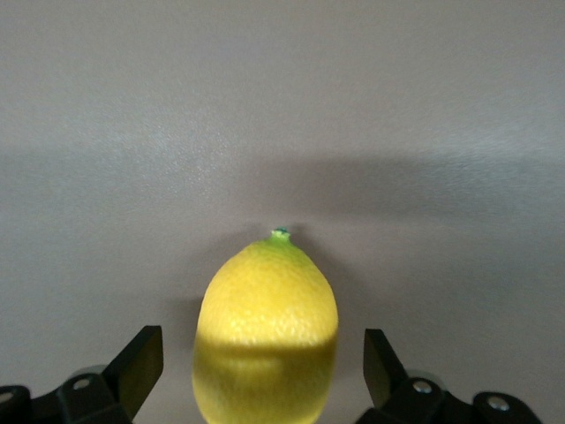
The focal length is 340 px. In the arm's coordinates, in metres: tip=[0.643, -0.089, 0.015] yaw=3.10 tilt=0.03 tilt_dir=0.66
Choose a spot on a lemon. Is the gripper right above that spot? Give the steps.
Lemon: at (266, 332)
Spot straight below the gripper: (263, 345)
Gap right in the image ≈ 0.004 m
Gap up in the image ≈ 0.022 m
Image right, in the arm's axes = (cos(yaw), sin(yaw)) = (cos(3.10), sin(3.10)) = (-0.999, 0.042)
Image up, in the arm's axes = (-sin(yaw), cos(yaw)) = (-0.042, -0.999)
Move = gap right · image right + gap up · image up = 0.004 · (-0.999, 0.042) + 0.022 · (-0.042, -0.999) = (-0.005, -0.022) m
Goal = tip + move = (0.643, -0.089) + (-0.005, -0.022) = (0.638, -0.111) m
Length of the move = √((-0.005)² + (-0.022)²) = 0.023 m
Lined up (within 0.02 m)? 0.023 ≥ 0.02, so no
